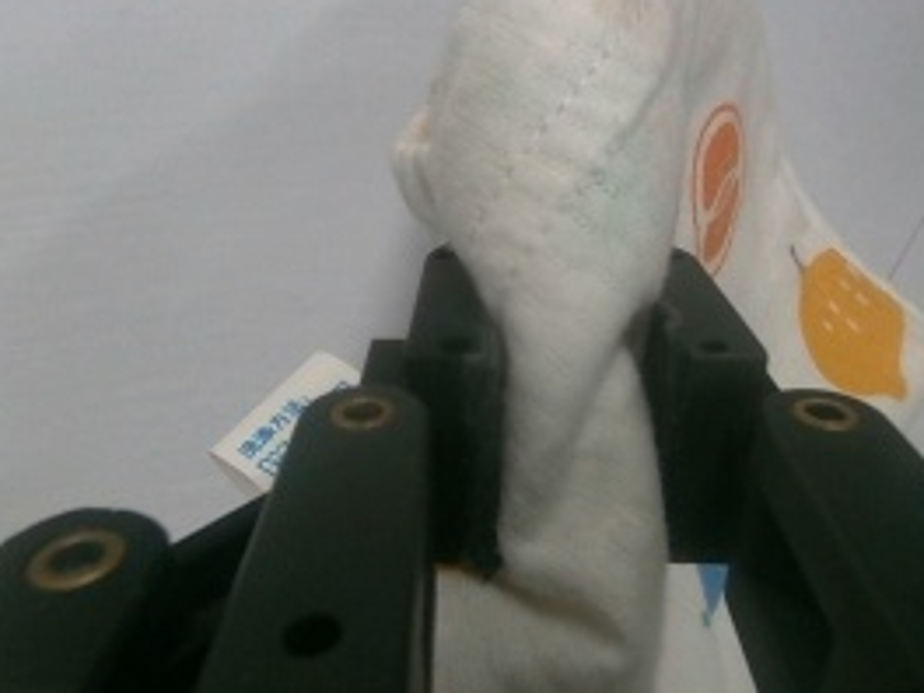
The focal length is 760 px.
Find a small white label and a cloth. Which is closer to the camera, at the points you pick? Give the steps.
Small white label: at (250, 449), depth ≈ 13.2 cm
Cloth: at (586, 155), depth ≈ 9.1 cm
Compare the depths: 9.1 < 13.2
Closer: cloth
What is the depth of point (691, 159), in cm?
12.3
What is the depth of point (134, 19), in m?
0.164
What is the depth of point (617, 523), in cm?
8.8
